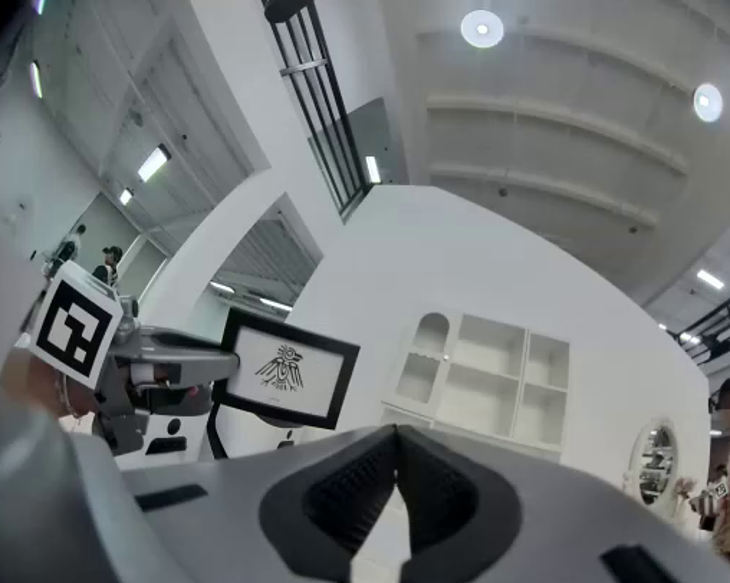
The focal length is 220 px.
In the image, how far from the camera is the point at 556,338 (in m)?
0.93

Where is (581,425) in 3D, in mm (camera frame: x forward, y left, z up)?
(733, -1248, -769)

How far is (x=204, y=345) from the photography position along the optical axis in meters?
0.20

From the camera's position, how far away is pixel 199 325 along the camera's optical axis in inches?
189.91

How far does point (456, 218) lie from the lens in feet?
6.71

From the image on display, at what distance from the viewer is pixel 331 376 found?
24.7 cm

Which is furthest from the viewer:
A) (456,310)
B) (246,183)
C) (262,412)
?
(246,183)

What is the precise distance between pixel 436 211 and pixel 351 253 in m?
1.01

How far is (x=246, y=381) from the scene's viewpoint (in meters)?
0.22

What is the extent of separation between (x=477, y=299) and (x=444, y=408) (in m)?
0.82

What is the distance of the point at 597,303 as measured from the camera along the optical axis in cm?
111.5

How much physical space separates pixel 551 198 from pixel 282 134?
4087 millimetres

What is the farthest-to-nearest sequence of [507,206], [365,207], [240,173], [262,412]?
[507,206] → [365,207] → [240,173] → [262,412]

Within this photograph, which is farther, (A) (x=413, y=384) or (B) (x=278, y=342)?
(A) (x=413, y=384)

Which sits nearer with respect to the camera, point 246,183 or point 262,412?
point 262,412

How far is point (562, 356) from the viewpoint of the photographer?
92.3 centimetres

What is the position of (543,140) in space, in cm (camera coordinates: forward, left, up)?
(231.5, -259.0, 245.0)

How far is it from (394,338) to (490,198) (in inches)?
142.46

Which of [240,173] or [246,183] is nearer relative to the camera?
[246,183]

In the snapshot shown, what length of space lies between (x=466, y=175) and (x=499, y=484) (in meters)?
4.39

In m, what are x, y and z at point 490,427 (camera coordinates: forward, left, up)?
(0.962, -0.708, -0.779)

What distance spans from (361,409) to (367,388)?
0.14 m

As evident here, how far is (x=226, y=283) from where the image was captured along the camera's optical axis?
4853 millimetres
